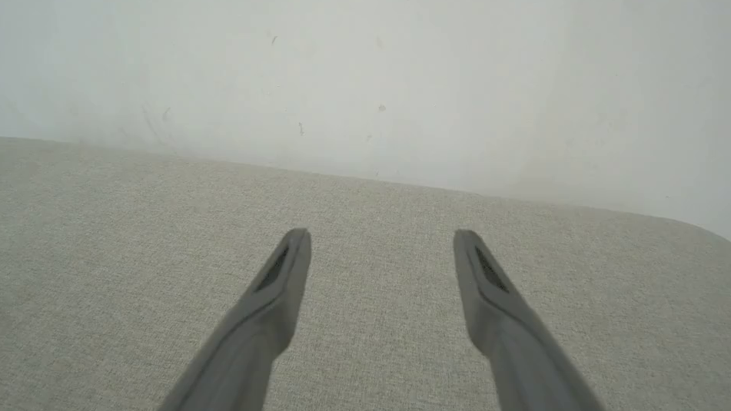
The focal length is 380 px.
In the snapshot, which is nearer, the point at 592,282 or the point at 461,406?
the point at 461,406

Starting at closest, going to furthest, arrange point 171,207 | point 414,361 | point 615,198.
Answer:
point 414,361, point 171,207, point 615,198

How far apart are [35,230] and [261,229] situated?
0.194m

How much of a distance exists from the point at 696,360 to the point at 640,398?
0.070 metres

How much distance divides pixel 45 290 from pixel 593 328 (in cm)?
40.1

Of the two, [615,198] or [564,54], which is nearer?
[564,54]

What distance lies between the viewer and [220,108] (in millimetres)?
599

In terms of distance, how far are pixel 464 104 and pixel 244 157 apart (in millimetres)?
368

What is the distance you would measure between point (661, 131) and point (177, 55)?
69.1 centimetres

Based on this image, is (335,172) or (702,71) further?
(335,172)

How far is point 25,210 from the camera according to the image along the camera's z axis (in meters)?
0.363

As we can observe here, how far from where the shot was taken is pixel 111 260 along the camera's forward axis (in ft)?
1.007

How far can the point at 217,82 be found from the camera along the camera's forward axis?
574 mm

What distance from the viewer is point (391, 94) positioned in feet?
1.738

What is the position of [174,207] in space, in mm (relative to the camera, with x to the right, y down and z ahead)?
(-185, 1, 375)

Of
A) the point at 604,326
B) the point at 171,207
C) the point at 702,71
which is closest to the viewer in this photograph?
the point at 604,326

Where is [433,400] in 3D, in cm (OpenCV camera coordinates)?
(4.0, 11.6, 22.7)

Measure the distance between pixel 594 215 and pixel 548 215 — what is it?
0.214ft

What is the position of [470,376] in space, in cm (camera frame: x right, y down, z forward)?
(6.6, 10.8, 23.9)

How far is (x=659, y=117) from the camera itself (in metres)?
0.471

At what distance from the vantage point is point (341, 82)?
21.01 inches

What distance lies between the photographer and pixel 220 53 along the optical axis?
1.790 feet

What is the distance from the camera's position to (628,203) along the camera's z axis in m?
0.552
